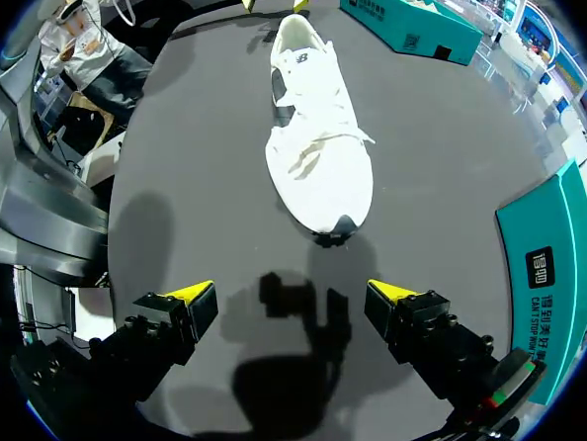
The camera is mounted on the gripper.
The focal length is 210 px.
Query: how far past the spot at (333, 345) is the spot at (455, 96), depth-wise
Reply in plain English.
Result: The spot at (455, 96) sits 0.087 m further back.
Query: Depth of the spot at (347, 285) minus depth of the spot at (381, 305)? Reply in plain English.
Result: I'd say 0.120 m.
Query: For the log: distance between the spot at (381, 305) and the spot at (455, 96)? Reply in plain English.
Result: Around 0.460 m, point to point.
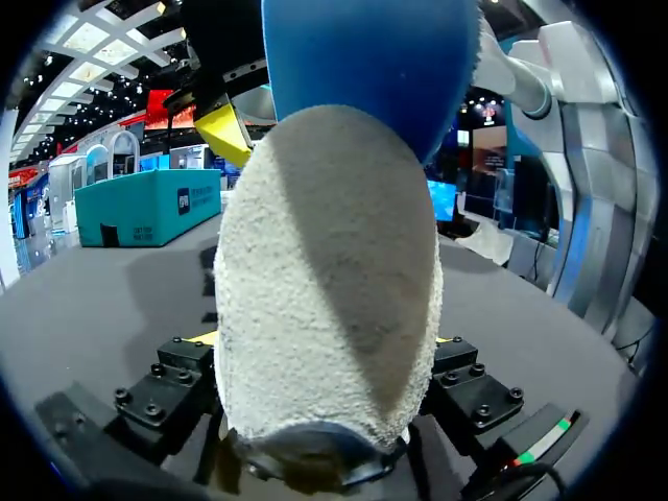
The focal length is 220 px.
Query: how far past the spot at (213, 260) is the spot at (467, 148), depth-wise
Reply in plain English.
Result: The spot at (467, 148) sits 3.409 m further back.
Query: Depth of the spot at (138, 273) minus depth of the spot at (358, 224)? Reply in plain English.
Result: I'd say 0.178 m.
Query: For the log: distance between the spot at (138, 273) and the spot at (467, 148)? Reply in plain English.
Result: Around 5.266 m, point to point.
